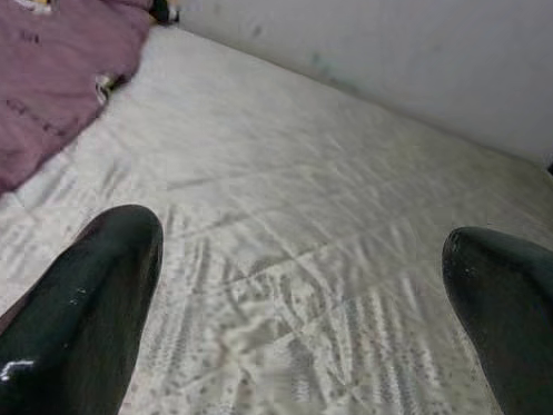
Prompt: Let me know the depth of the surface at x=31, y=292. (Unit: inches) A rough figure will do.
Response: It's 3 in away.

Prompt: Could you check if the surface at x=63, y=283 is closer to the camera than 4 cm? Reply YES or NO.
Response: NO

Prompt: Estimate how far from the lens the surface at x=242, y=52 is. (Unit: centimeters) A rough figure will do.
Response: 129 cm, roughly.

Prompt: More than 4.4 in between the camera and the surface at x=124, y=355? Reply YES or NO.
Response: NO

